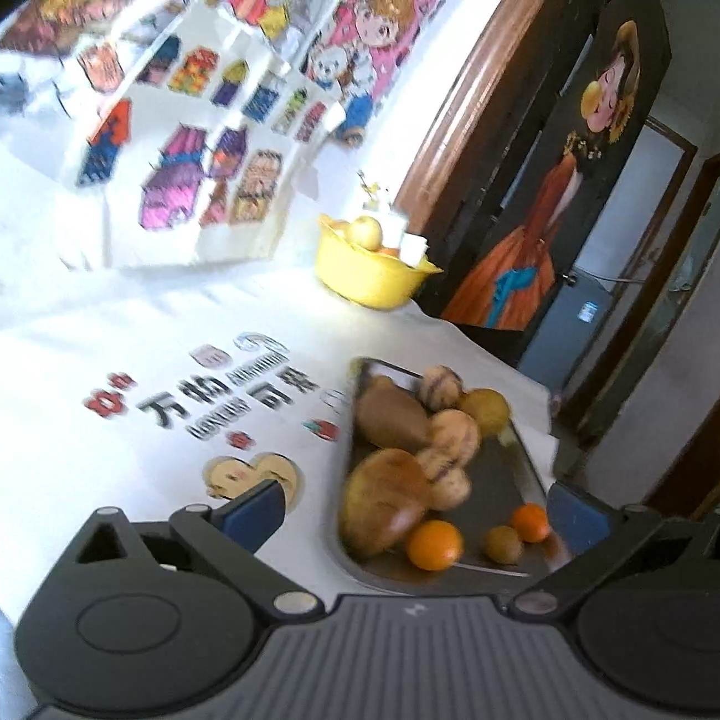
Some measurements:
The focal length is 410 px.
The metal tray at (505,481) would fall on which page of a book spread, right or left, if the image is printed as-is?
Answer:
right
On which side should I place a label so it stays clear of the metal tray at (505,481), left or right?
Answer:
left
